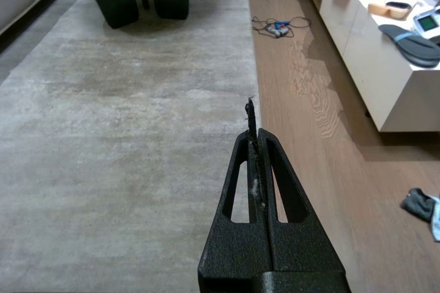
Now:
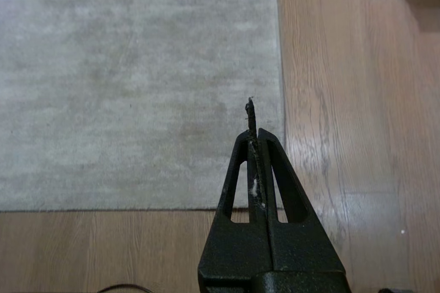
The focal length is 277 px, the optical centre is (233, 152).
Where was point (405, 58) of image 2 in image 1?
[357, 179]
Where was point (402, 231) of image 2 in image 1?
out of view
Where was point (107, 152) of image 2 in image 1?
[134, 247]
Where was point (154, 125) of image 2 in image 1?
[172, 227]
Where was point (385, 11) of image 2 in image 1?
[339, 147]
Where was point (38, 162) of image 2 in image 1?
[78, 255]
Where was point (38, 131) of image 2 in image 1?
[82, 230]
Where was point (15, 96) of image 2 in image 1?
[69, 203]
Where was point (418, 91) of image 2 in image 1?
[369, 202]
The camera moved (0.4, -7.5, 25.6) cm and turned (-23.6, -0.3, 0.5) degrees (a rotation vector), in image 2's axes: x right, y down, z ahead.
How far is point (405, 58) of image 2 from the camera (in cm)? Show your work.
In image 1: (357, 179)
Lens distortion: small
Without the rotation = (357, 179) rotated by (23.6, 0.3, -0.5) degrees = (364, 61)
Disparity in x = 364 - 405 = -41 px
Pixels from centre = 364 - 233 = 131 px
Depth = (focal length · move right - pixels from centre · move ahead) / disparity = (277 · 0.4 - 131 · 25.6) / (-41) = (110.8 - 3353.6) / (-41) = -3242.8 / (-41) = 79.1 cm
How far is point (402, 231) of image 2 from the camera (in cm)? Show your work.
In image 1: out of view, so can't triangulate
Depth by eye ≈ 65.9 cm
